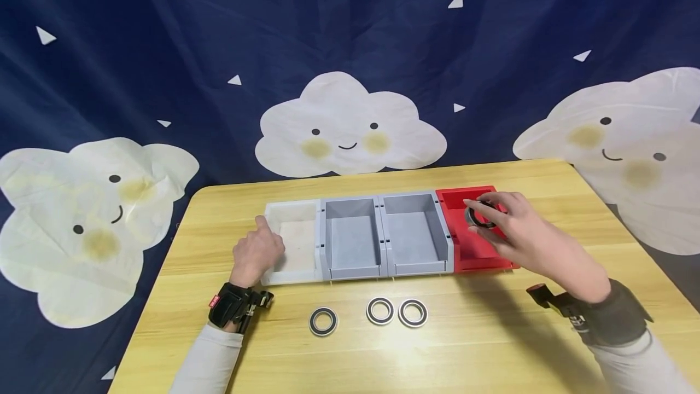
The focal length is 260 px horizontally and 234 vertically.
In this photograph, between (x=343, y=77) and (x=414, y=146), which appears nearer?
(x=343, y=77)

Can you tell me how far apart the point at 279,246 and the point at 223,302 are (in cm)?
13.5

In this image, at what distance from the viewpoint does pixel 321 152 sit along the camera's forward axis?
2.077 ft

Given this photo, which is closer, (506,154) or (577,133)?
(577,133)

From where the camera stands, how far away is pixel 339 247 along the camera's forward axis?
22.08 inches

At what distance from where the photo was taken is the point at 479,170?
26.44 inches

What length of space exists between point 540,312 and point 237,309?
50.7 centimetres

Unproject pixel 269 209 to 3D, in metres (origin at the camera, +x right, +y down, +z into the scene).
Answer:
(-0.174, 0.031, 0.548)

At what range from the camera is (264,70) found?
46.7 centimetres

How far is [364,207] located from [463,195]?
8.27 inches

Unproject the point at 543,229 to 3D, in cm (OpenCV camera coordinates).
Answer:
(23.0, 4.3, 30.7)

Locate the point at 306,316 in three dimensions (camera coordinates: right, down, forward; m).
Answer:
(-0.084, 0.247, 0.475)

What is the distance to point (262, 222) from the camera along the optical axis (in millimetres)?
515

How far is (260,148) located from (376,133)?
0.279 metres

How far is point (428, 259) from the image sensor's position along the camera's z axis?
52.3 cm

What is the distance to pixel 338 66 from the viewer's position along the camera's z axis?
1.551ft

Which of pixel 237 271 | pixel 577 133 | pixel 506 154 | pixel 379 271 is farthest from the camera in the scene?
pixel 506 154

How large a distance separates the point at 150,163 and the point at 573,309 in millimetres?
803

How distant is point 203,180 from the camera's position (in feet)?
2.310

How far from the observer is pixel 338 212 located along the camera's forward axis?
0.587 metres

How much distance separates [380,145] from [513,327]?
476mm

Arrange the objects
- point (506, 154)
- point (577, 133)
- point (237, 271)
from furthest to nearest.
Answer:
point (506, 154) > point (577, 133) > point (237, 271)

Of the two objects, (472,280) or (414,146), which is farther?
(414,146)
